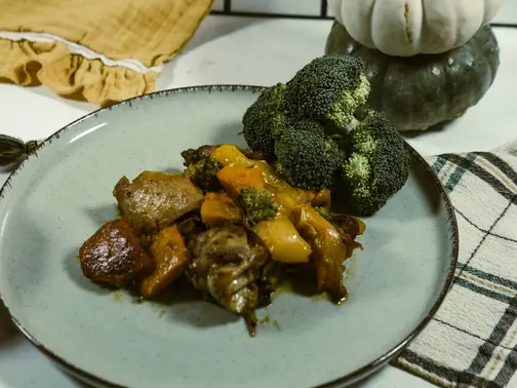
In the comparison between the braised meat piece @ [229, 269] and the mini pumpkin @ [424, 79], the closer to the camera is the braised meat piece.
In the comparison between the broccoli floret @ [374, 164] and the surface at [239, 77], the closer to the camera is the broccoli floret @ [374, 164].
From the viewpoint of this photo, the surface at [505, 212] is 61.4 cm away.
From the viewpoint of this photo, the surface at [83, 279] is 55.9 cm away.
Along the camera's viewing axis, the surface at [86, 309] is 54.3 cm out.
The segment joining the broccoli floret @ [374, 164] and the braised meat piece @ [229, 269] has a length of 11.7 cm.
